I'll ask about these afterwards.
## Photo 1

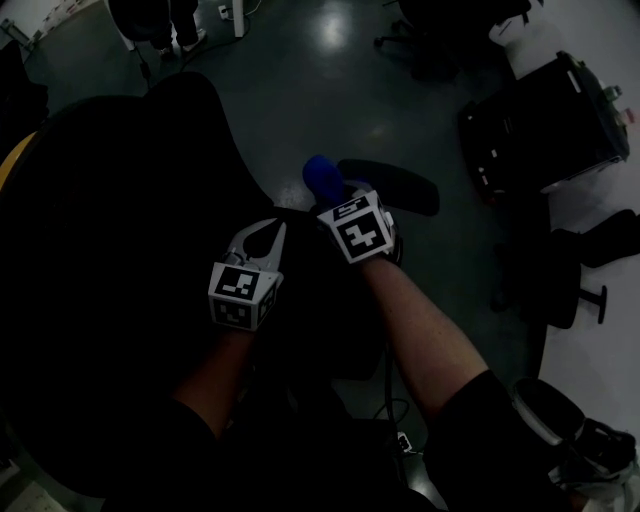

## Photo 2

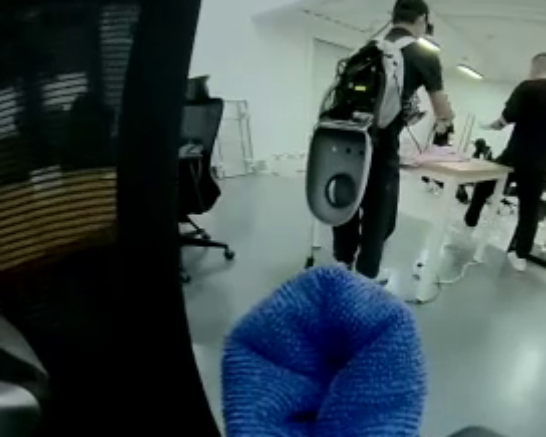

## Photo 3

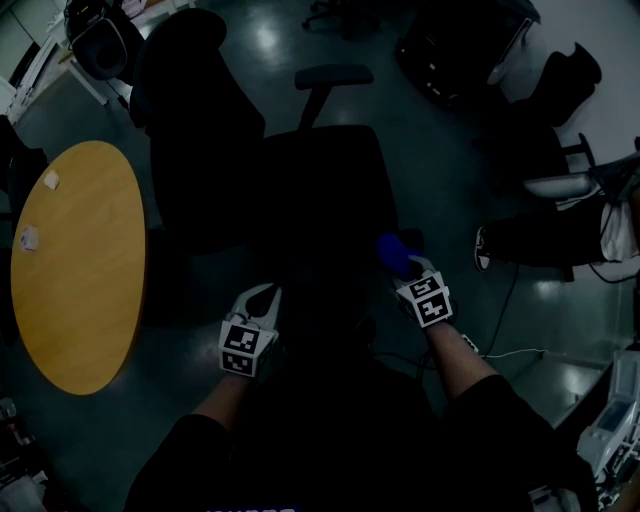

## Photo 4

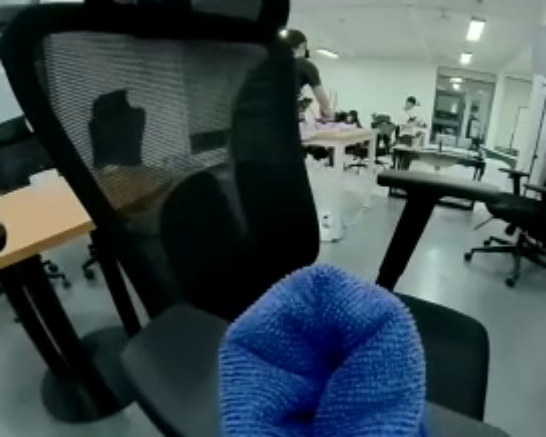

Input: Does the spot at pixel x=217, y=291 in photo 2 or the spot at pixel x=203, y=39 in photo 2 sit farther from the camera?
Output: That's the spot at pixel x=203, y=39 in photo 2.
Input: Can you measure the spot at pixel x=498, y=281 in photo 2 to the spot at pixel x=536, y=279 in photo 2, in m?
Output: ~0.42 metres
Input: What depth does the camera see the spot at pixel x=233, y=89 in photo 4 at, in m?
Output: 0.53 metres, roughly.
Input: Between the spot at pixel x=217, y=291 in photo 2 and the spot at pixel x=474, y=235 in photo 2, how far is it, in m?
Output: Around 2.49 metres.
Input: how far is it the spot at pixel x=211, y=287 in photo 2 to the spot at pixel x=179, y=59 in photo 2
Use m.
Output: Around 1.66 metres.
